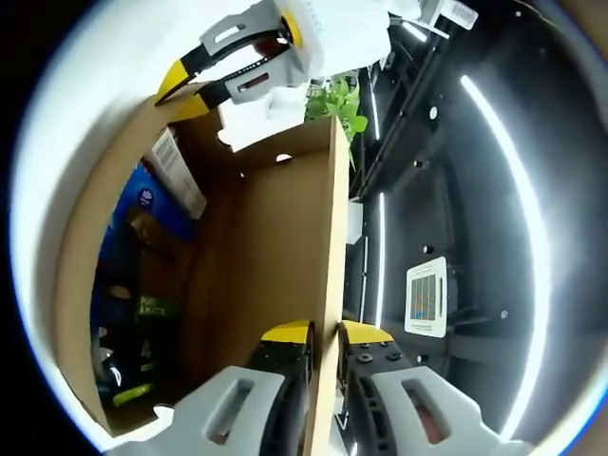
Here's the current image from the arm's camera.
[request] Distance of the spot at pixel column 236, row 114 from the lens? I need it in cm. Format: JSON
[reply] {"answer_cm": 35.3}
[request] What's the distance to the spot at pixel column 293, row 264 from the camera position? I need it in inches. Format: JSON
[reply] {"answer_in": 6.9}
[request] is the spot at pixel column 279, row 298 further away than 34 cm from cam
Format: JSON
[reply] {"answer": false}
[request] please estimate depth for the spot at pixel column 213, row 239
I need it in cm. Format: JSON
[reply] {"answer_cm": 21.5}
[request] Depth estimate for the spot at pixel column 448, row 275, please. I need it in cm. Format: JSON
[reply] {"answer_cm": 202.8}
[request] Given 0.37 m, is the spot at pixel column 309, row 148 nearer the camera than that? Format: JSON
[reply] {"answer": true}
